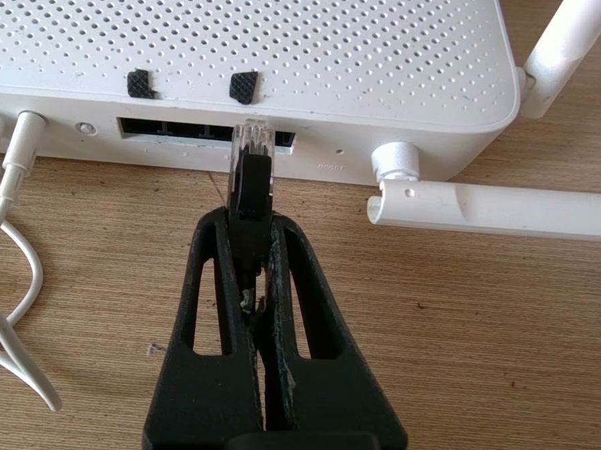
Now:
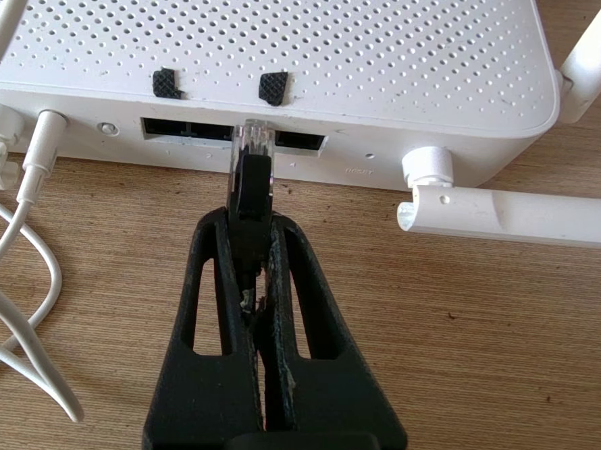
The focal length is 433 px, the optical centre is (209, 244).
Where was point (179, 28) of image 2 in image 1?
[153, 31]
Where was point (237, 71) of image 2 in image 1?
[209, 71]
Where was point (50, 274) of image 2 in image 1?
[32, 270]
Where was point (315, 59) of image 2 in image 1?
[284, 59]
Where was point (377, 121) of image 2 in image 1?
[344, 118]
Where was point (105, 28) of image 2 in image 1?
[81, 31]
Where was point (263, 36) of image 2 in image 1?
[234, 37]
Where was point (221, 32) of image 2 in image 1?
[193, 34]
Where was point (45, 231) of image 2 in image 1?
[27, 228]
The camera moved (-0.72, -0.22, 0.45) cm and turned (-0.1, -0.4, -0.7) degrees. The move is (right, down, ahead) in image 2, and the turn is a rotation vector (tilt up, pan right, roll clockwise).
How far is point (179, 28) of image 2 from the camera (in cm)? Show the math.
Match in image 1: (153, 31)
Lens distortion: small
Without the rotation = (153, 31) rotated by (0.1, 0.4, 0.7) degrees = (159, 30)
Disparity in x = 159 - 179 = -20 px
Pixels from centre = 159 - 209 = -50 px
Depth = (focal length · move right - pixels from centre · move ahead) / disparity = (433 · (-0.72) - (-50) · 0.45) / (-20) = (-311.76 - (-22.5)) / (-20) = -289.26 / (-20) = 14.5 cm
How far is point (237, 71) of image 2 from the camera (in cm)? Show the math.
Match in image 1: (209, 71)
Lens distortion: small
Without the rotation = (209, 71) rotated by (0.1, 0.4, 0.7) degrees = (214, 70)
Disparity in x = 214 - 237 = -23 px
Pixels from centre = 214 - 209 = 5 px
Depth = (focal length · move right - pixels from centre · move ahead) / disparity = (433 · (-0.72) - 5 · 0.45) / (-23) = (-311.76 - 2.25) / (-23) = -314.01 / (-23) = 13.7 cm
